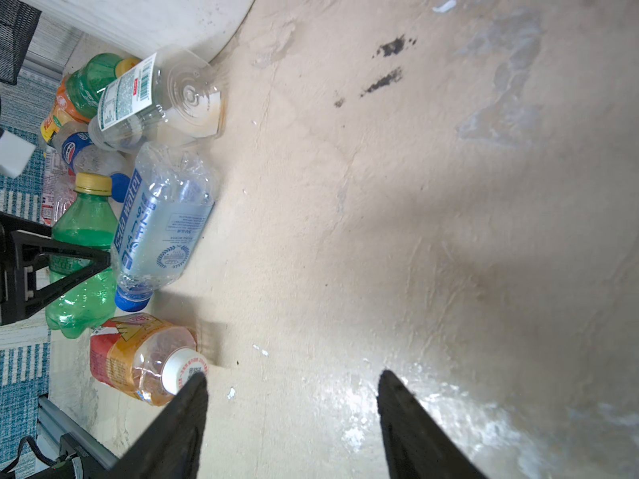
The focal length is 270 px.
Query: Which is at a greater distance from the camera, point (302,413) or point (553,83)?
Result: point (302,413)
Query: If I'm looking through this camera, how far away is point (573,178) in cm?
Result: 11.7
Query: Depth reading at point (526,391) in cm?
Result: 12.0
